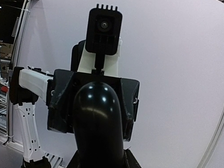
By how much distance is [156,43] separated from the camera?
1.881 ft

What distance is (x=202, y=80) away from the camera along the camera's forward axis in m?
0.59

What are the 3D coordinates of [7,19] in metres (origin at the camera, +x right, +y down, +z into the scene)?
(-0.531, -0.327, 0.591)

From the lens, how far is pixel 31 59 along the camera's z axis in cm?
59.0

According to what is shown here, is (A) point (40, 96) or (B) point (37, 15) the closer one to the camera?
(A) point (40, 96)

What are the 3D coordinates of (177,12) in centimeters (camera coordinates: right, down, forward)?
(27.8, -29.3, 55.0)

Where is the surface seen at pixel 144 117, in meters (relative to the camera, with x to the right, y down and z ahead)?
(0.136, 0.141, 0.622)

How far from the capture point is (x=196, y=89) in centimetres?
60.0

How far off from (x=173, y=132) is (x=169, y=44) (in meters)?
0.39

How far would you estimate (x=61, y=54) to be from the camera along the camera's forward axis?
1.923 feet

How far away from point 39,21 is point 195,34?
674 millimetres

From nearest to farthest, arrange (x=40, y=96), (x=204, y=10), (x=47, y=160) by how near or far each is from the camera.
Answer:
(x=40, y=96), (x=47, y=160), (x=204, y=10)

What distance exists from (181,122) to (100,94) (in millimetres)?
667

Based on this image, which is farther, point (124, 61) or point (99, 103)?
point (124, 61)

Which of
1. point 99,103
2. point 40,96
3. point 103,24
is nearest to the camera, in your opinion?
point 99,103

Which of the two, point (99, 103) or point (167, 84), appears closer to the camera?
point (99, 103)

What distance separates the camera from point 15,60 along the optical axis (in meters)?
0.57

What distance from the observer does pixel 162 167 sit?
66.1 centimetres

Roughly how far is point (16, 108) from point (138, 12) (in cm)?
56.6

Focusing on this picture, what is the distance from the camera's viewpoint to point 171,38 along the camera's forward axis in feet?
1.87

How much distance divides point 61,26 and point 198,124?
75.8 cm

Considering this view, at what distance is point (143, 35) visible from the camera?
570 mm

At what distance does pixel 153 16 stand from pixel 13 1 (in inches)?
186.96
